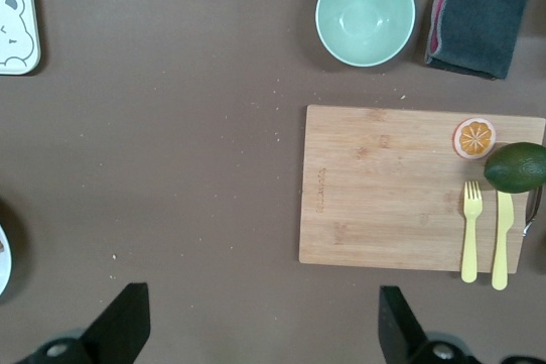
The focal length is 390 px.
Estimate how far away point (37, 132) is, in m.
0.572
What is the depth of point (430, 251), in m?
0.578
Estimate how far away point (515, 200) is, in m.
0.554
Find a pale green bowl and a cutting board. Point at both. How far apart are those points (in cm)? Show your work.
Pale green bowl: at (366, 12), depth ≈ 50.4 cm
Cutting board: at (384, 171), depth ≈ 55.2 cm
Difference across the image ≈ 21.1 cm
Depth difference = 55.2 − 50.4 = 4.8 cm
Distance = √(difference across the image² + depth difference²) = √(21.1² + 4.8²) = 21.6 cm
